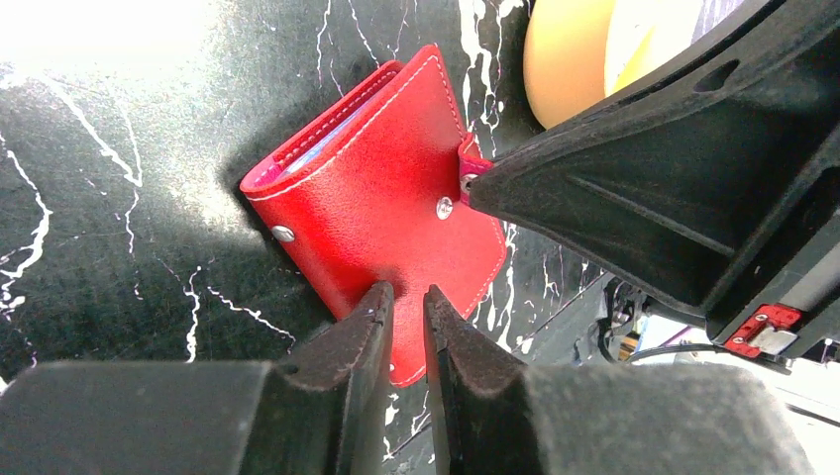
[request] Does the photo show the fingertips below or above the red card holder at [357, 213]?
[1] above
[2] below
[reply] 2
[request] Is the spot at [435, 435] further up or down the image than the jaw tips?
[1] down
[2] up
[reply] 1
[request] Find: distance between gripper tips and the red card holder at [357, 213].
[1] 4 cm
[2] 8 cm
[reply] 1
